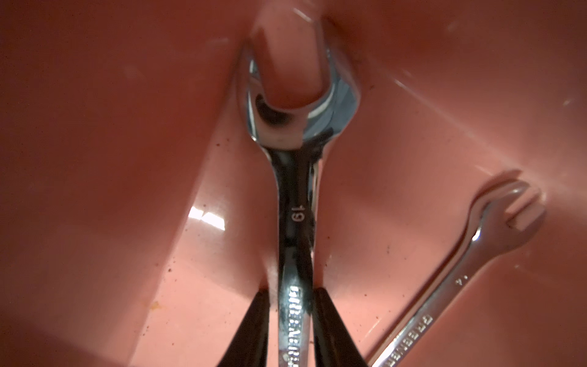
Judging from the image, how far is the surface at column 266, row 56 from the surface at column 533, row 176? Answer: 112 millimetres
What's the camera's distance to the surface at column 319, row 187? Answer: 78 millimetres
What is the true 3D distance from the surface at column 127, row 212 to the surface at column 413, row 209? Answer: 115 millimetres
